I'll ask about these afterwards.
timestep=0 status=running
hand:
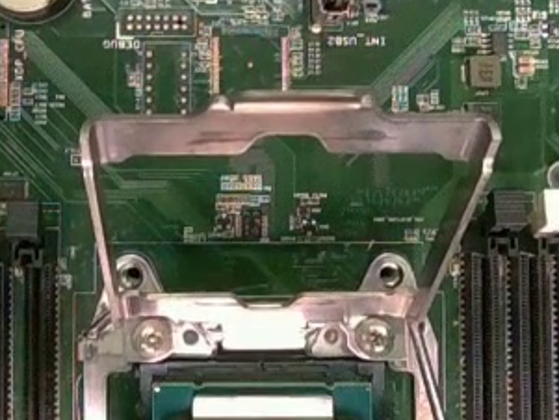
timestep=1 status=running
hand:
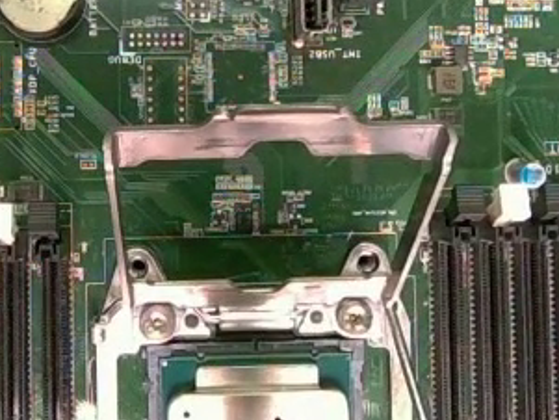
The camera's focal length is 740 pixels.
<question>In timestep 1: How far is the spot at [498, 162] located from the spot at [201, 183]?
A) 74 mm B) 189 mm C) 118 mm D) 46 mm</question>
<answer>A</answer>
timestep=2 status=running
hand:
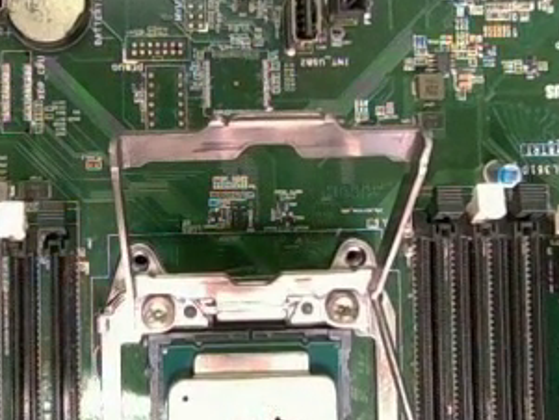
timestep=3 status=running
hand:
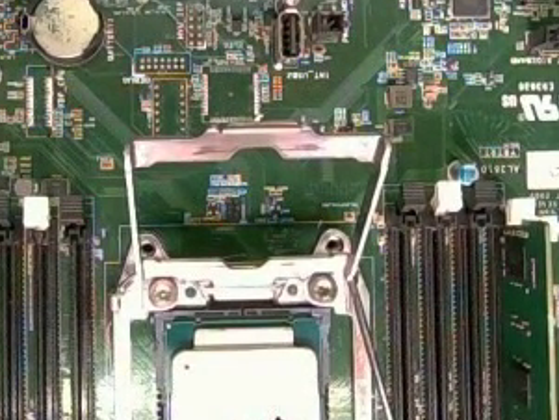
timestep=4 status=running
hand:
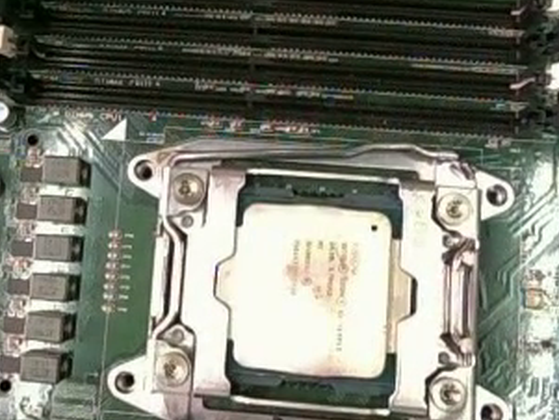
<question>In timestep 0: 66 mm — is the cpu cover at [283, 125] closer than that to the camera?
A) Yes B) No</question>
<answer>B</answer>
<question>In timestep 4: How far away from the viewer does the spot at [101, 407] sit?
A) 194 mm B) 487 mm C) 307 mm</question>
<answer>A</answer>
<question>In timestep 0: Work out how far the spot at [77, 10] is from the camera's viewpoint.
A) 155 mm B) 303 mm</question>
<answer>A</answer>
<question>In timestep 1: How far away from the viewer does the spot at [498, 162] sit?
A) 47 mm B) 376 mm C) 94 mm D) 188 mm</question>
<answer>D</answer>
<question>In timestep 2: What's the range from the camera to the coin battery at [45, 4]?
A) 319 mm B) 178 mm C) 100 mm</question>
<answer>B</answer>
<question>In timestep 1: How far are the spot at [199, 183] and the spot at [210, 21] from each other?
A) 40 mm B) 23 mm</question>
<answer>A</answer>
